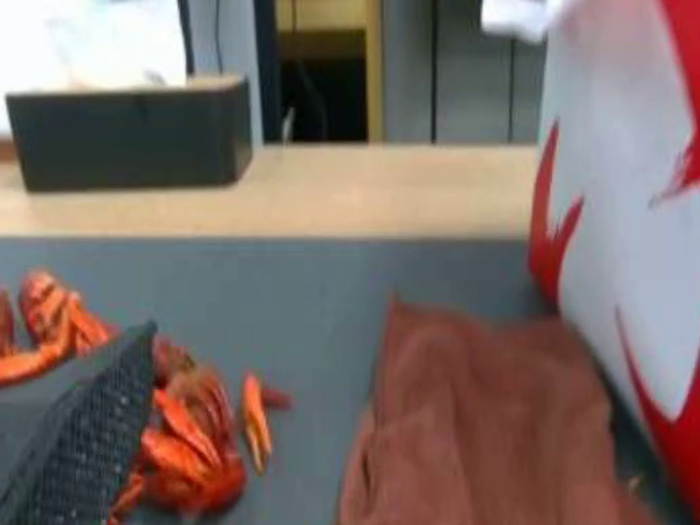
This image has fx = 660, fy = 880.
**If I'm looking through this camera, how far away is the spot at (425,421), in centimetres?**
Depth: 30.0cm.

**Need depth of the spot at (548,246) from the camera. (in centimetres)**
The spot at (548,246) sits about 40.9cm away.

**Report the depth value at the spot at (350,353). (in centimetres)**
I'd estimate 41.5cm.

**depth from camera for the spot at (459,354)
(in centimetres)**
Somewhere near 35.9cm.

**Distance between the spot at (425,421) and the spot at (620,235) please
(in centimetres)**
Estimated: 11.1cm.

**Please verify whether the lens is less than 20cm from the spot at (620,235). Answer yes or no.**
no

